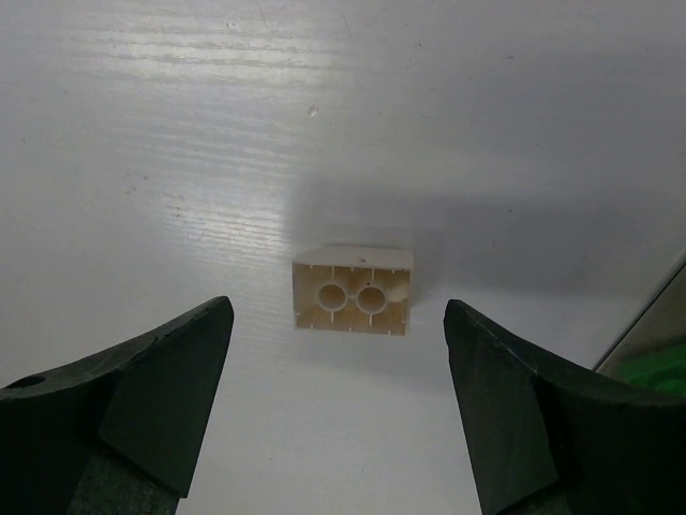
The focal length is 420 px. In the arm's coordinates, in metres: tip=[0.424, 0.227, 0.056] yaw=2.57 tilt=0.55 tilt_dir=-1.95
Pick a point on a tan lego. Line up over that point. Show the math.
Tan lego: pixel (352, 292)
Spot straight below the gripper: (344, 286)
Offset right in the picture ~ 0.003 m
Offset up in the picture ~ -0.003 m
Picture right, in the arm's axes = (cos(yaw), sin(yaw)) = (cos(2.57), sin(2.57)) = (-0.841, 0.541)
Picture up, in the arm's axes = (-sin(yaw), cos(yaw)) = (-0.541, -0.841)
Move = offset right * picture right + offset up * picture up = 0.003 * (-0.841, 0.541) + (-0.003) * (-0.541, -0.841) = (-0.001, 0.004) m
Target = tip + move = (0.424, 0.227) + (-0.001, 0.004) = (0.423, 0.231) m
Distance to move = sqrt((-0.001)**2 + 0.004**2) = 0.004 m
Lined up already (within 0.02 m)? 0.004 < 0.02, so yes
